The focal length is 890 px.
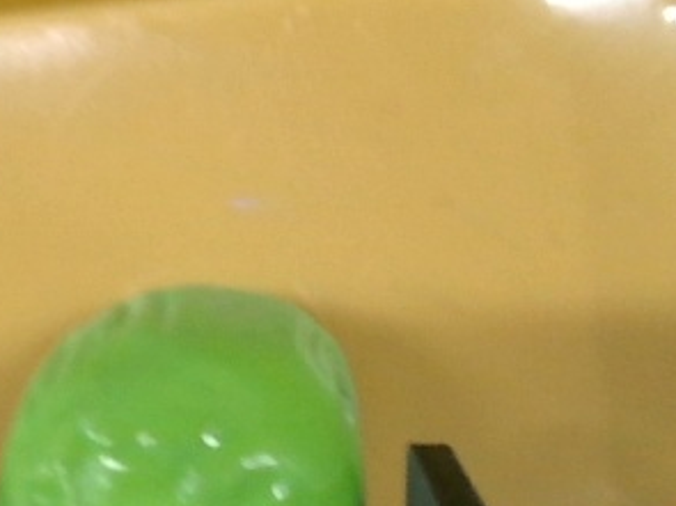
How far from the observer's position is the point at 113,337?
141 mm

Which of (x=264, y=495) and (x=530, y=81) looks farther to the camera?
(x=530, y=81)

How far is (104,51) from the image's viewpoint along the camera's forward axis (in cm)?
18.9

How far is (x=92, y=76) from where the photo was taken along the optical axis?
189mm

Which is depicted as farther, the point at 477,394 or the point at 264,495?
the point at 477,394

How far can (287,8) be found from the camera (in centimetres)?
19.3

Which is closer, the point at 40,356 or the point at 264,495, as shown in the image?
the point at 264,495

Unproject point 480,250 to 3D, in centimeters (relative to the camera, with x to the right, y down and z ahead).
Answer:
(3.0, -0.1, 20.1)

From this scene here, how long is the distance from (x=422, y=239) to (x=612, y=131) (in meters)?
0.047

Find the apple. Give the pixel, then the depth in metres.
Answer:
[175, 495], 0.127 metres

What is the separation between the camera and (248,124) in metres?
0.193

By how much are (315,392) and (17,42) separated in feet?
0.348

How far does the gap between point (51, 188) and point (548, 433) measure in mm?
121

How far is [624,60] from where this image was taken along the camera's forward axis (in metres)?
0.202

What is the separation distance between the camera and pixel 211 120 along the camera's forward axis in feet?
0.631

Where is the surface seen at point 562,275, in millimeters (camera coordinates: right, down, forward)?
(48, 4, 203)

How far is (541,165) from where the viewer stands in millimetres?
201

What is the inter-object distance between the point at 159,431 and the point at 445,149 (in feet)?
0.320
